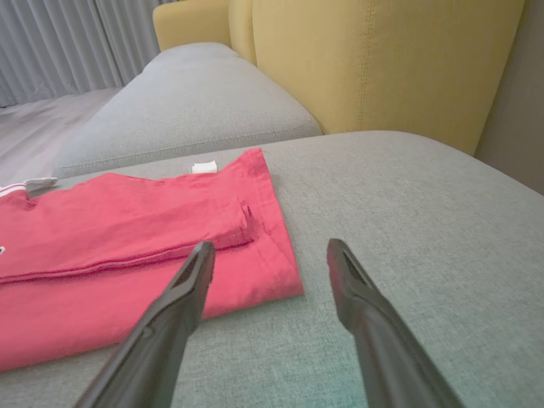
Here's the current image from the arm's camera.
Measured from the camera, point 5,117 sits behind point 266,39 by 147 cm.
The yellow backrest at 385,62 has a depth from the camera of 47 cm.
In this image, the depth of point 339,56 is roughly 52 cm.
In this image, the depth of point 46,133 is roughly 192 cm.
